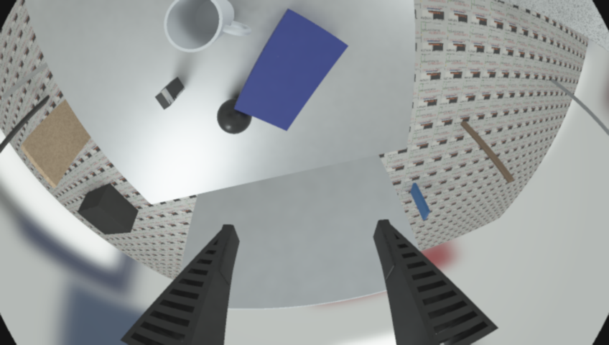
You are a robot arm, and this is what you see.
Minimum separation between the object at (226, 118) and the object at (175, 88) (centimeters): 8 centimetres
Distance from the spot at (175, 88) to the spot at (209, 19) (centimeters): 14 centimetres
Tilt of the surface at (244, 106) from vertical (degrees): 90 deg
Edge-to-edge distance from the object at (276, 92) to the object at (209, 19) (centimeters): 3 centimetres
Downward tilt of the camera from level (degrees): 44 deg
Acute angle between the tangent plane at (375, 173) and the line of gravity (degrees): 0 deg
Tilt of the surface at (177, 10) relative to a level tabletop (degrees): 89 deg
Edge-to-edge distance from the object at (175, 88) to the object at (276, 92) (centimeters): 11 centimetres
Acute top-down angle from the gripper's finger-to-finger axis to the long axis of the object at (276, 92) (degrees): 56 deg
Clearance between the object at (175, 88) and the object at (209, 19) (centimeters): 9 centimetres
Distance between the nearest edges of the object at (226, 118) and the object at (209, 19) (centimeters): 11 centimetres
